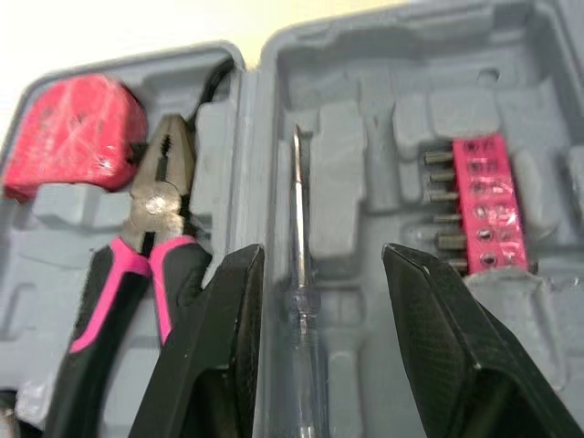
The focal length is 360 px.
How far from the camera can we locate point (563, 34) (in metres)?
0.123

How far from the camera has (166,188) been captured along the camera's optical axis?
5.55 inches

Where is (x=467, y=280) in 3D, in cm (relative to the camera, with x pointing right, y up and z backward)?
(5.0, -1.8, -10.3)

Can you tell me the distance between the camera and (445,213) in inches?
4.58

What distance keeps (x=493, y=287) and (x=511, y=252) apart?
12 mm

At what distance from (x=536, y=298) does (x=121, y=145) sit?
0.161 metres

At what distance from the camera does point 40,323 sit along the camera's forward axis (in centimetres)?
14.0

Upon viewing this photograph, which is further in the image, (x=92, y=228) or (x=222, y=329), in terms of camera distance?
(x=92, y=228)

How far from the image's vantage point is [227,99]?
0.493 ft

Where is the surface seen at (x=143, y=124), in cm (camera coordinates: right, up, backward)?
(-7.0, 4.4, -16.8)

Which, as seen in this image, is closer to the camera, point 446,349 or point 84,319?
point 446,349

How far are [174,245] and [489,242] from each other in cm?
10.3

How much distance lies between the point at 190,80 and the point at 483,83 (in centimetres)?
12.6

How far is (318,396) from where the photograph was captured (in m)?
0.107

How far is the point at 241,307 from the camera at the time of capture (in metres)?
0.068

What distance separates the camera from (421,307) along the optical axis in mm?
76

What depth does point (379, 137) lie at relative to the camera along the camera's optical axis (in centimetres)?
13.4

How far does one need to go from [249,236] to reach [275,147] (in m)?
0.036

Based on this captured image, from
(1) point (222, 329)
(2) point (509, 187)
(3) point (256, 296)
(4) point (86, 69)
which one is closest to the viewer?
(1) point (222, 329)

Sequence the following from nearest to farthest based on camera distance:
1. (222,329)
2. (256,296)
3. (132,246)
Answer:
(222,329), (256,296), (132,246)

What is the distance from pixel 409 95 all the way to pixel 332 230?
57 mm

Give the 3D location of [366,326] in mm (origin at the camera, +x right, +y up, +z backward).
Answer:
(23, -33, -112)

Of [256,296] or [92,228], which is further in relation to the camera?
[92,228]
